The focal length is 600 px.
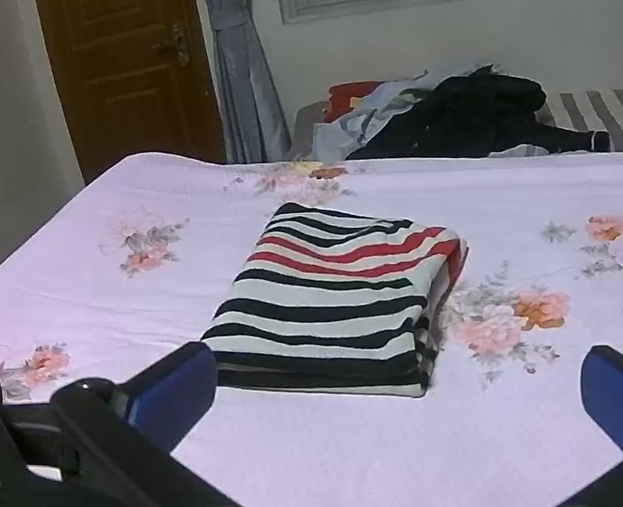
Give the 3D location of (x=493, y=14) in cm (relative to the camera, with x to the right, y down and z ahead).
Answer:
(63.9, -86.3, 196.0)

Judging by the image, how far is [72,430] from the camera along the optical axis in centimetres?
8.0

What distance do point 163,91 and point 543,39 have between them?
60.79 inches

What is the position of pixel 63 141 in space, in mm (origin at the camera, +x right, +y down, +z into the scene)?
(-1217, -515, 2699)

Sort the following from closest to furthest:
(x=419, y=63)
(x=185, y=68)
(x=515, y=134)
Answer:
(x=515, y=134) < (x=419, y=63) < (x=185, y=68)

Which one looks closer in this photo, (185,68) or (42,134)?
(185,68)

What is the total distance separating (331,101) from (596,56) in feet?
3.23

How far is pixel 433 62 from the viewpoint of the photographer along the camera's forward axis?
2097 millimetres

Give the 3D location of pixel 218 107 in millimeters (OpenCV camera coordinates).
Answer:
(-372, -563, 2279)

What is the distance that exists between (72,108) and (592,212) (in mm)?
2502

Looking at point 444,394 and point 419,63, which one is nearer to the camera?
point 444,394

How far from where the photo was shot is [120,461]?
0.07 m

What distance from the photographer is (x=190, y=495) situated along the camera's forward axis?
0.214 feet

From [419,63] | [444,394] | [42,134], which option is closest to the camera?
[444,394]

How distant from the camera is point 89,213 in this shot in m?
0.92

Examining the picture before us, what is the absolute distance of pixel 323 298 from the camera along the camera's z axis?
591mm

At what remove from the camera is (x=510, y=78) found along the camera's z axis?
163.2 cm

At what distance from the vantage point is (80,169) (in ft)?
9.04

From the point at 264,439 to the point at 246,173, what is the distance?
22.85 inches

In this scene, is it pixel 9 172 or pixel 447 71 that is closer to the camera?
pixel 447 71

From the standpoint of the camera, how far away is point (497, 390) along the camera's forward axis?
0.47 metres

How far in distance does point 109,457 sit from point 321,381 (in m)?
0.47

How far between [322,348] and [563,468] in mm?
239
